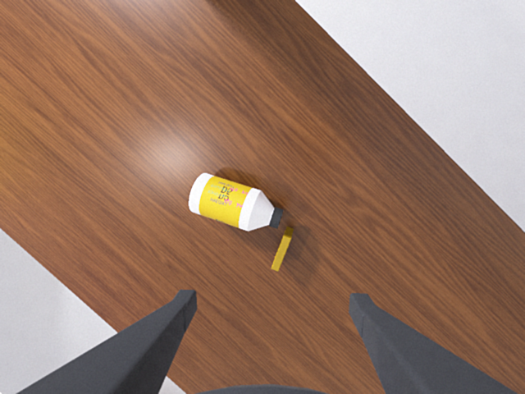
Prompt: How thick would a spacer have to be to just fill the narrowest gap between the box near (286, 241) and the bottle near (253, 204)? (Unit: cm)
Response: 1.4 centimetres

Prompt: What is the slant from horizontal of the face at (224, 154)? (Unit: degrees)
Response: 0°

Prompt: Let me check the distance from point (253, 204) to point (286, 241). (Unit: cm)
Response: 8.0 centimetres

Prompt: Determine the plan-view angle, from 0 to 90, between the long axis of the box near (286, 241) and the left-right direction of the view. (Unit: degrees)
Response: 73°

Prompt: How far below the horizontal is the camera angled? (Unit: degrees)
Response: 68°

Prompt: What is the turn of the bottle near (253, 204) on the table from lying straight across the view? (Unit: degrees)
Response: 14°

